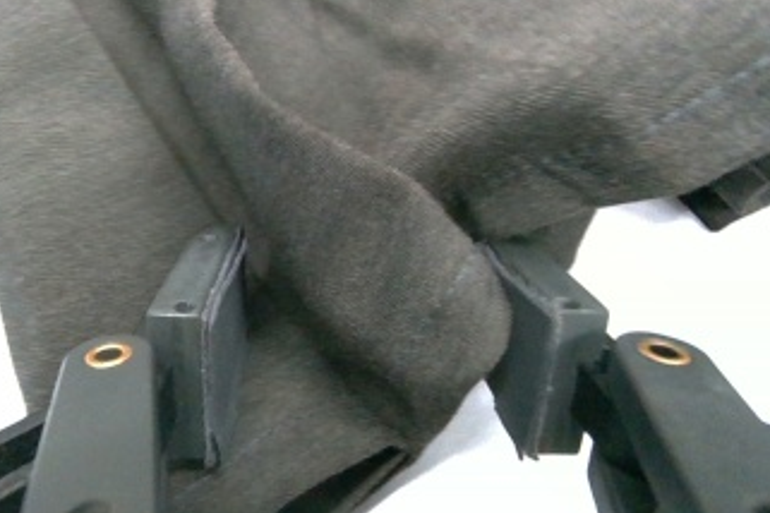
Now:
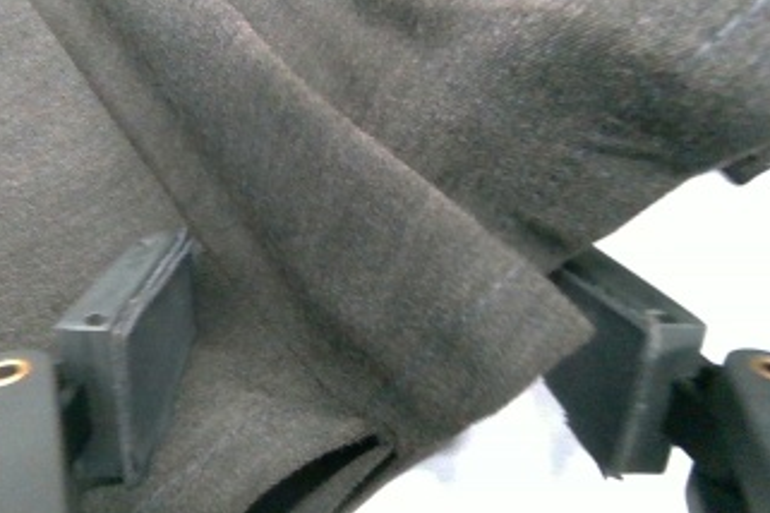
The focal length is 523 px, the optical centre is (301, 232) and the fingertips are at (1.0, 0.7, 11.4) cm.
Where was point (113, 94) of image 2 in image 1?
[161, 115]
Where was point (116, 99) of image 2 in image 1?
[163, 119]
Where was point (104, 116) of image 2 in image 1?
[149, 128]
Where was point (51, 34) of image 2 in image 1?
[104, 54]
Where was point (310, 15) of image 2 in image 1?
[342, 57]
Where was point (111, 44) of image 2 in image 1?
[161, 71]
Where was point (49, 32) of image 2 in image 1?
[102, 51]
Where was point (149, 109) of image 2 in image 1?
[192, 129]
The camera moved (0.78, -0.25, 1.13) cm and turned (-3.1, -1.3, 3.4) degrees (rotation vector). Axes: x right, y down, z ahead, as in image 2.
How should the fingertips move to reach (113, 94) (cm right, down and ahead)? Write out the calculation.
Same point in image 1: (161, 115)
Lens distortion: small
Corrected for the turn = (161, 115) rotated by (3.1, 1.3, -3.4) degrees = (164, 94)
Parallax in x = 164 - 113 = 51 px
Pixels from centre = 164 - 301 = -137 px
Depth = (focal length · move right - pixels from centre · move ahead) / parallax = (523 · 0.78 - (-137) · 1.13) / 51 = (407.94 - (-154.81)) / 51 = 562.75 / 51 = 11.0 cm
Right of the camera = (x - centre x) · depth / focal length = (113 - 301) · 11.0 / 523 = -4.0 cm
Down from the camera = (y - centre y) · depth / focal length = (94 - 232) · 11.0 / 523 = -2.9 cm
From the fingertips = (right, down, depth) - fingertips = (-4.0, -2.9, 11.0) - (1.0, 0.7, 11.4) = (-5.0, -3.6, -0.4) cm
Between the fingers? no
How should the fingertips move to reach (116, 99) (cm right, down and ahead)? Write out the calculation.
Same point in image 1: (163, 119)
Lens distortion: small
Corrected for the turn = (163, 119) rotated by (3.1, 1.3, -3.4) degrees = (167, 98)
Parallax in x = 167 - 116 = 51 px
Pixels from centre = 167 - 301 = -134 px
Depth = (focal length · move right - pixels from centre · move ahead) / parallax = (523 · 0.78 - (-134) · 1.13) / 51 = (407.94 - (-151.42)) / 51 = 559.36 / 51 = 11.0 cm
Right of the camera = (x - centre x) · depth / focal length = (116 - 301) · 11.0 / 523 = -3.9 cm
Down from the camera = (y - centre y) · depth / focal length = (99 - 232) · 11.0 / 523 = -2.8 cm
From the fingertips = (right, down, depth) - fingertips = (-3.9, -2.8, 11.0) - (1.0, 0.7, 11.4) = (-4.9, -3.5, -0.4) cm
Between the fingers? no
